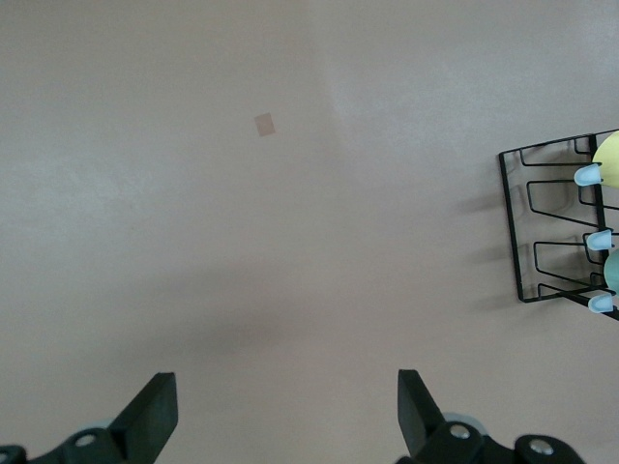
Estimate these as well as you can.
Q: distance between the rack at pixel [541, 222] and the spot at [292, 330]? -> It's about 40.4 centimeters.
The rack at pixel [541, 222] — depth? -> That's 54.8 centimeters.
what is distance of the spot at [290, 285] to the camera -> Around 57.2 centimeters.
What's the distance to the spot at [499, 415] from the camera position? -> Looks like 59.1 centimeters.
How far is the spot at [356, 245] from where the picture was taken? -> Its depth is about 56.0 centimeters.
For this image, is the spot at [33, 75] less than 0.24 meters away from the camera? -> no
